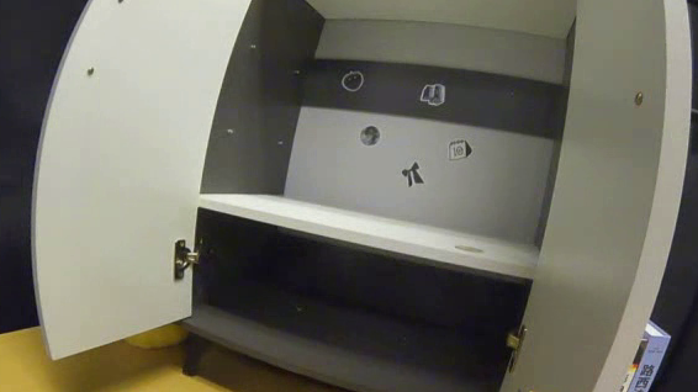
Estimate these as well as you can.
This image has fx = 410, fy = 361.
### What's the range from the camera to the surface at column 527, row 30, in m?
approximately 0.613 m

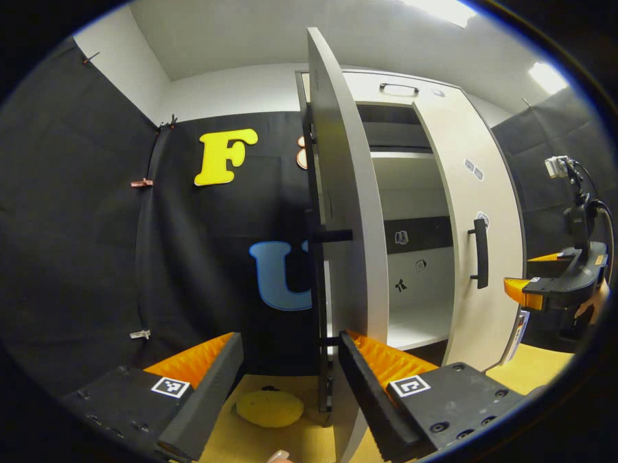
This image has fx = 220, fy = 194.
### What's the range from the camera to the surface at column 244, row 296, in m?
approximately 0.782 m

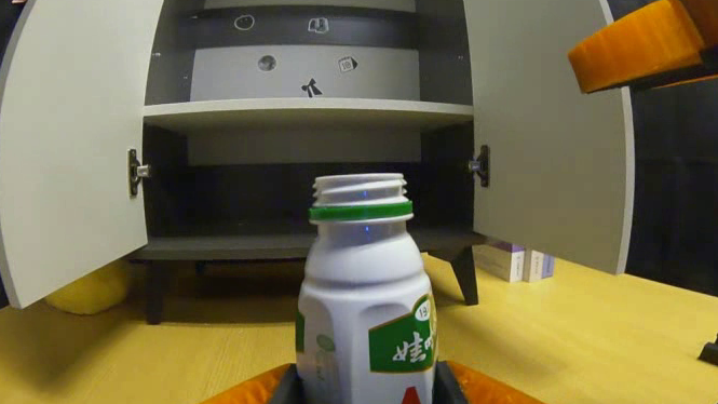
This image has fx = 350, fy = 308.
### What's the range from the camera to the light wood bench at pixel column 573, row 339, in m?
approximately 0.359 m

